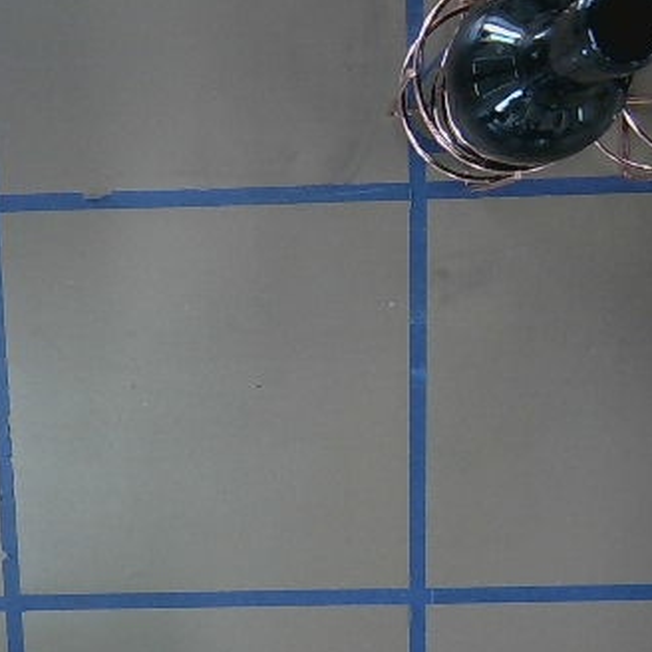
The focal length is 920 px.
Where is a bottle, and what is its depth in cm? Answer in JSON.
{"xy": [543, 56], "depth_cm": 31.5}
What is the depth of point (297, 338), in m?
0.532
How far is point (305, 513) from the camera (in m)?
0.546
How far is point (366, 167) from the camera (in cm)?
51.8
